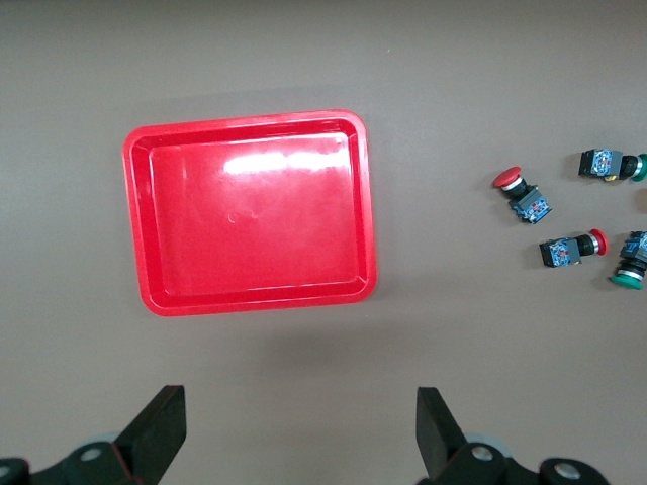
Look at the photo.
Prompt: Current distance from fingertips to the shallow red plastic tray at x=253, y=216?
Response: 42.2 cm

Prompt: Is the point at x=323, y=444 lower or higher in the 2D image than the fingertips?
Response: lower

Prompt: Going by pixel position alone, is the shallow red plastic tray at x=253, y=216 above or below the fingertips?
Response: above

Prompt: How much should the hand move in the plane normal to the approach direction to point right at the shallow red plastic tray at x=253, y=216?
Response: 9.5 cm to the left, 7.0 cm up

